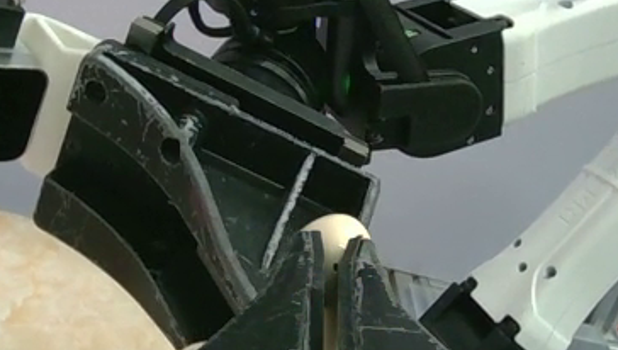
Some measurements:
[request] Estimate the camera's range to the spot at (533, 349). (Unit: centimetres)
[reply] 45.6
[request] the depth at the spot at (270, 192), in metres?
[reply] 0.232
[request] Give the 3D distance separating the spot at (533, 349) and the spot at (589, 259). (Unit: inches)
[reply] 2.6
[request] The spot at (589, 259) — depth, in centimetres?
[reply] 45.5
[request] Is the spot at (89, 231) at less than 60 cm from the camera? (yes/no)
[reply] Yes.
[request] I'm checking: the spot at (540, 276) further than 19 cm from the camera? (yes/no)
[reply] Yes.
